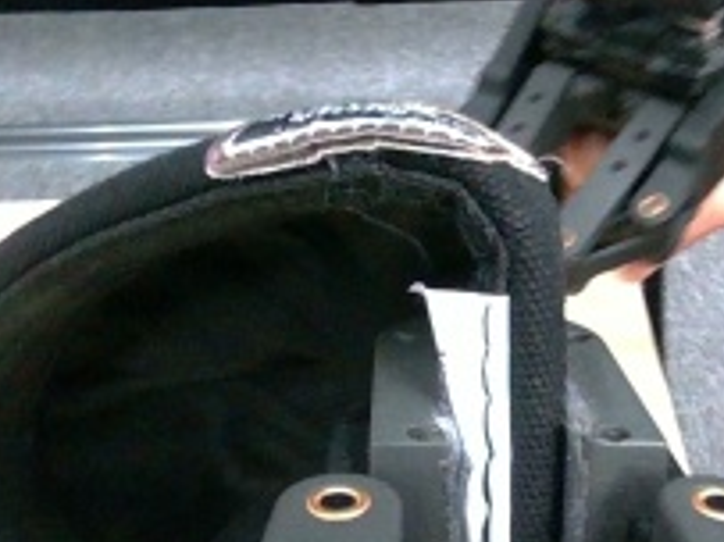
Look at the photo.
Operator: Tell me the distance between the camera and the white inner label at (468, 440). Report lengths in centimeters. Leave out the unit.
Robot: 8.3
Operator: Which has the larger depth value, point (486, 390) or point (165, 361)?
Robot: point (165, 361)
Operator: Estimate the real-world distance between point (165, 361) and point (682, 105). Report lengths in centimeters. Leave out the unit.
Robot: 14.1
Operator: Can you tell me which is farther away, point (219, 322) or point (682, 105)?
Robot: point (682, 105)
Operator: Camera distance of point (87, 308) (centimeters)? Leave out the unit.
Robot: 12.3
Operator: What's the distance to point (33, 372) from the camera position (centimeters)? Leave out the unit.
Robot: 13.3
